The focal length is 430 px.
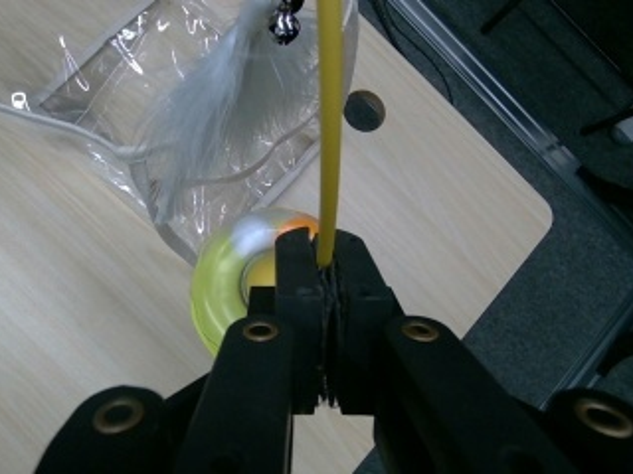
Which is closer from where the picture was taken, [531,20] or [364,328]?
[364,328]

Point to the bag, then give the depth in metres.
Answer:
(58, 60), 0.415 metres

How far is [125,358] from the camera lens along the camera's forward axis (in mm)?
396

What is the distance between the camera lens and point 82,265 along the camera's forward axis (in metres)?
0.397

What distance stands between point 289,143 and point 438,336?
0.404 meters

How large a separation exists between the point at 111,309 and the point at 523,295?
112.6 cm

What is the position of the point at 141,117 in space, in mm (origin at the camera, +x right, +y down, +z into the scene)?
(-181, -124, 428)

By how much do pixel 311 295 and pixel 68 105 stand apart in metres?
0.437

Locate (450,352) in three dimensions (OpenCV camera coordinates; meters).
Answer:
(0.020, 0.018, 0.068)

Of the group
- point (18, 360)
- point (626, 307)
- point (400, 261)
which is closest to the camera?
point (18, 360)

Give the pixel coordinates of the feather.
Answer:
[196,109]

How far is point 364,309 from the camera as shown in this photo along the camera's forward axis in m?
0.079

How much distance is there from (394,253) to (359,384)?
400mm

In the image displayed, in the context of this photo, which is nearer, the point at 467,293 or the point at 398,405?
the point at 398,405

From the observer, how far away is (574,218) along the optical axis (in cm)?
129.9

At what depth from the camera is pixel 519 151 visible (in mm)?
1290

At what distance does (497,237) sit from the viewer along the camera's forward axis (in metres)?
0.505

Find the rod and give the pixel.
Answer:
(331, 127)

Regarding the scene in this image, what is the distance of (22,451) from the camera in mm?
365

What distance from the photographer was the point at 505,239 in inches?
19.96
